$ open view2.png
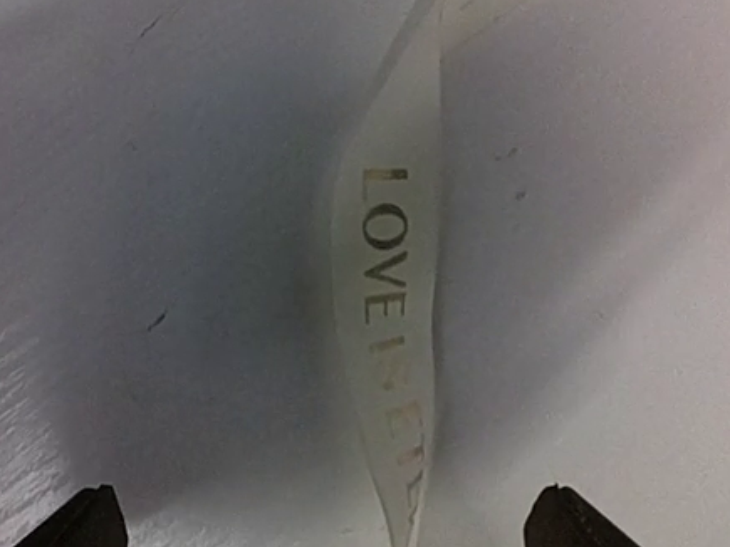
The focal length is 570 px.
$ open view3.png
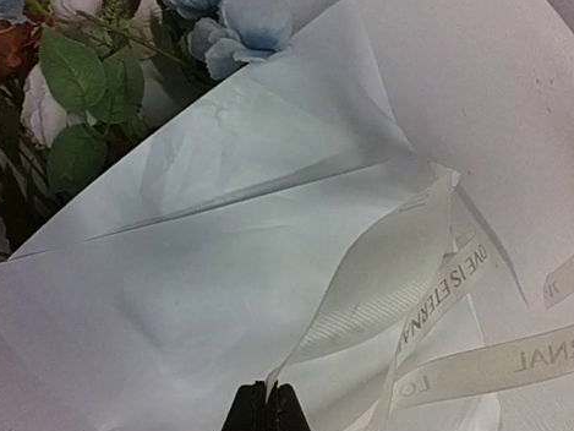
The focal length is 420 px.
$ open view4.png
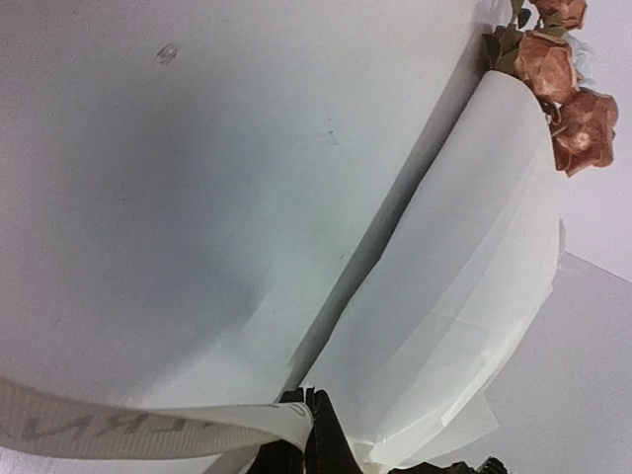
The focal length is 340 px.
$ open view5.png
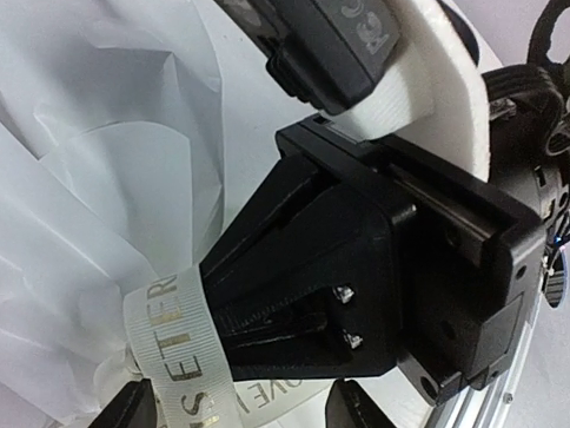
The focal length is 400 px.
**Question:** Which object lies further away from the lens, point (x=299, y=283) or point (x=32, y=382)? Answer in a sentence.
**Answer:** In terms of distance to the camera, between point (x=299, y=283) and point (x=32, y=382) the larger belongs to point (x=32, y=382).

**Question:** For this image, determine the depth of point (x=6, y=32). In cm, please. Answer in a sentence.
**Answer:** The camera sees point (x=6, y=32) at a depth of 11.4 cm.

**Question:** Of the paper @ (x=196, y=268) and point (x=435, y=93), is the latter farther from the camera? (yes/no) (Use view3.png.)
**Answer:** Yes

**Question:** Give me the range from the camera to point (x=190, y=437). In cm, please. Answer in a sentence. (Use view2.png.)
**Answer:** Relative to the camera, point (x=190, y=437) sits at a depth of 12.3 cm.

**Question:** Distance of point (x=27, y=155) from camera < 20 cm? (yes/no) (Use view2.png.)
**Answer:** Yes

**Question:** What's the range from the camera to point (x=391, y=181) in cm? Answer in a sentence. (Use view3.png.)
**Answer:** Seen from the camera, point (x=391, y=181) lies at a depth of 23.6 cm.

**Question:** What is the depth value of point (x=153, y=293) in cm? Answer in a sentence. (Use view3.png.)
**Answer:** Measured from the camera, point (x=153, y=293) is 19.0 cm away.

